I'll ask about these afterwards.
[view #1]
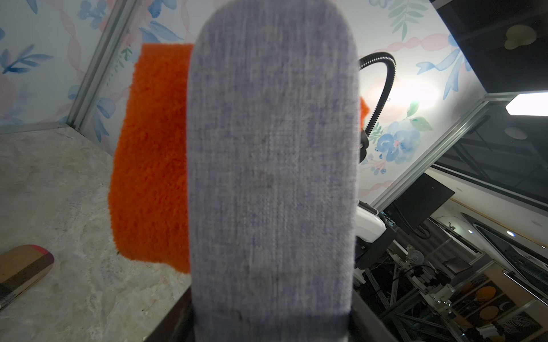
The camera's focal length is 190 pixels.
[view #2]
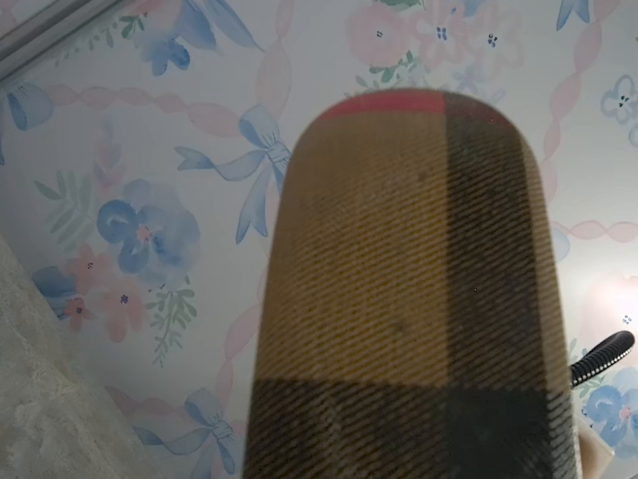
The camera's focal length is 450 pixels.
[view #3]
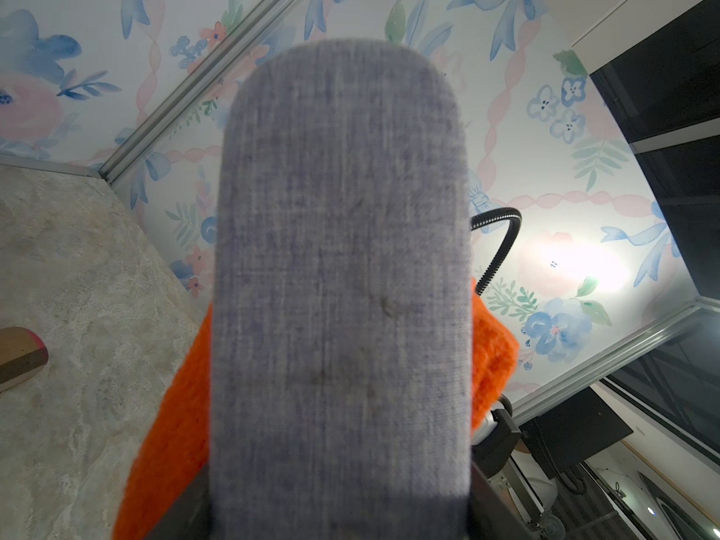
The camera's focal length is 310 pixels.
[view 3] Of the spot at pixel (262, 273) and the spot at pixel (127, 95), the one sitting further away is the spot at pixel (127, 95).
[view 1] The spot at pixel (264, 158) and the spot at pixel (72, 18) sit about seven hundred forty-four millimetres from each other.
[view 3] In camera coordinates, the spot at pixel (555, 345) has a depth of seven hundred twenty-nine millimetres.
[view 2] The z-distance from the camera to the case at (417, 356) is seventy-six millimetres.
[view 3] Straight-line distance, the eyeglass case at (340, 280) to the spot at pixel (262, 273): seventeen millimetres.
